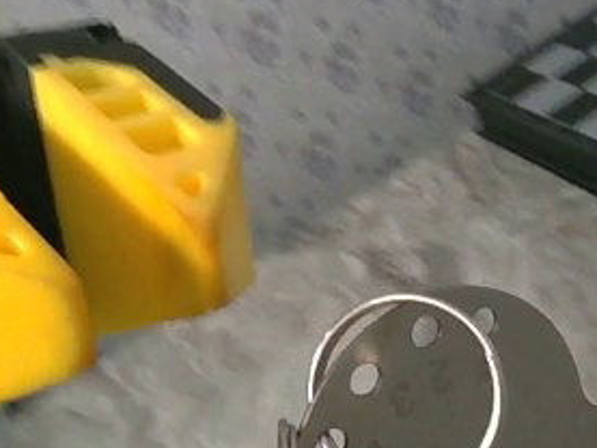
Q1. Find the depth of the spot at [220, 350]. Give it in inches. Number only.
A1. 27.2

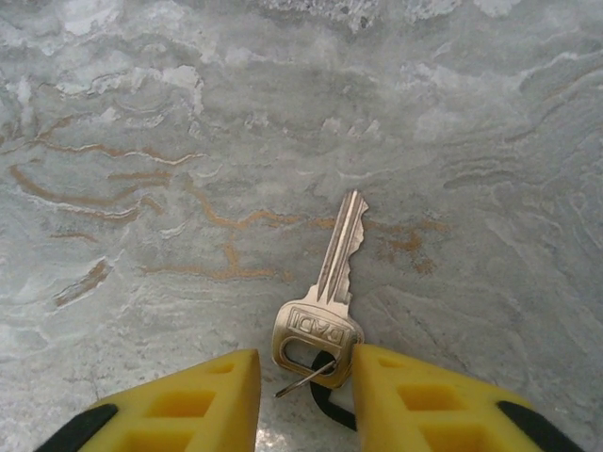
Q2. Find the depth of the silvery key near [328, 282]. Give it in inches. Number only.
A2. 4.0

